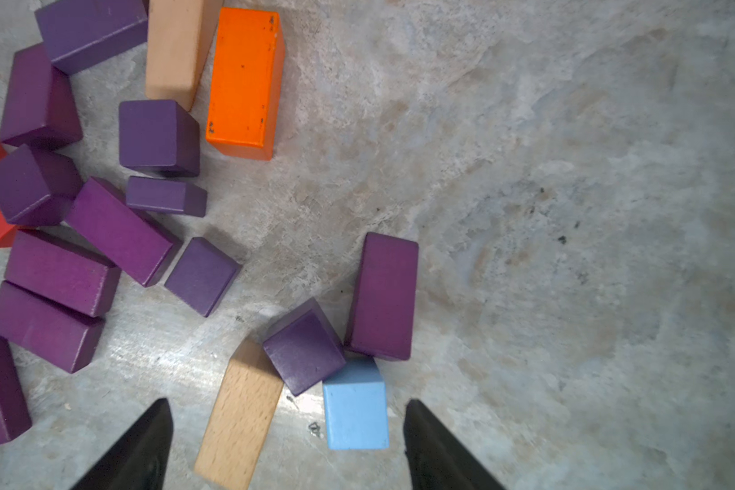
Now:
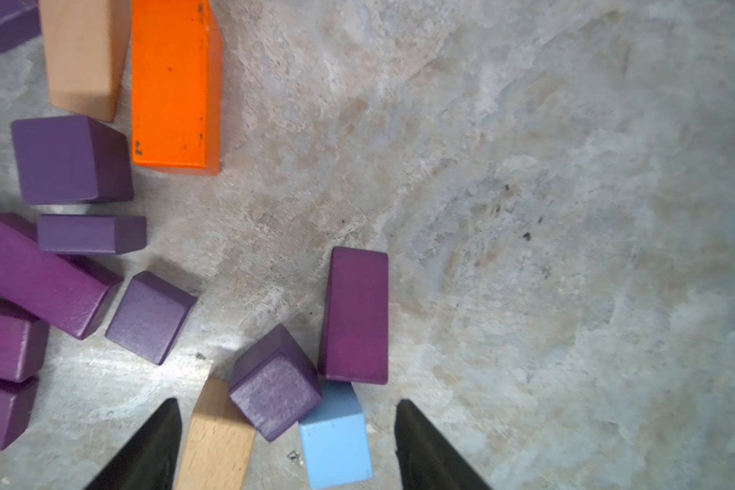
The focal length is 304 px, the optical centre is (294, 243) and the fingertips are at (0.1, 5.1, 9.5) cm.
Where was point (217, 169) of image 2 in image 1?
[271, 154]
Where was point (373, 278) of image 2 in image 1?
[403, 264]
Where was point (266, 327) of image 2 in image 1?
[300, 299]
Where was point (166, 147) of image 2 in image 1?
[233, 127]
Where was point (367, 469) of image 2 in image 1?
[385, 440]
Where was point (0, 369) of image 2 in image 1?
[80, 304]
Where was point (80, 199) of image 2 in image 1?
[160, 166]
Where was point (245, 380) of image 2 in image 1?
[277, 337]
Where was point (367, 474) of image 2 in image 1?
[384, 444]
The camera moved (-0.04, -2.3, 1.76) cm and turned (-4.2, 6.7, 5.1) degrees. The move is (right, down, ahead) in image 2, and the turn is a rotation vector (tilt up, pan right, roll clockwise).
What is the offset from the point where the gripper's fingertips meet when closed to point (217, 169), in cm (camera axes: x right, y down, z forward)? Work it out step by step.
Match in image 1: (271, 154)
Lens distortion: small
With the camera's turn undone = (271, 154) rotated by (4.2, -6.7, -5.1) degrees = (225, 132)
Disparity in y = 132 - 169 = -37 px
Pixels from centre = 132 - 243 = -111 px
Depth = (focal length × move down - pixels from centre × move ahead) / disparity = (304 × (-2.3) - (-111) × 1.76) / (-37) = (-699.2 - (-195.36)) / (-37) = -503.84 / (-37) = 13.6 cm
Right of the camera ≈ -3.4 cm
Down from the camera ≈ -3.1 cm
Offset = (right, down, depth) - fingertips = (-3.4, -3.1, 13.6) - (0.1, 5.1, 9.5) = (-3.5, -8.2, 4.1) cm
Between the fingers? no
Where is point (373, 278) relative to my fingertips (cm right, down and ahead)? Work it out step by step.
Match in image 1: (403, 264)
Lens distortion: small
With the camera's turn undone = (403, 264) rotated by (4.2, -6.7, -5.1) degrees = (365, 233)
Disparity in y = 233 - 278 = -45 px
Pixels from centre = 233 - 243 = -10 px
Depth = (focal length × move down - pixels from centre × move ahead) / disparity = (304 × (-2.3) - (-10) × 1.76) / (-45) = (-699.2 - (-17.6)) / (-45) = -681.6 / (-45) = 15.1 cm
Right of the camera = (x - centre x) × depth / focal length = (373 - 294) × 15.1 / 304 = 3.9 cm
Down from the camera = (y - centre y) × depth / focal length = (278 - 243) × 15.1 / 304 = 1.7 cm
Offset = (right, down, depth) - fingertips = (3.9, 1.7, 15.1) - (0.1, 5.1, 9.5) = (3.8, -3.4, 5.6) cm
Between the fingers? no
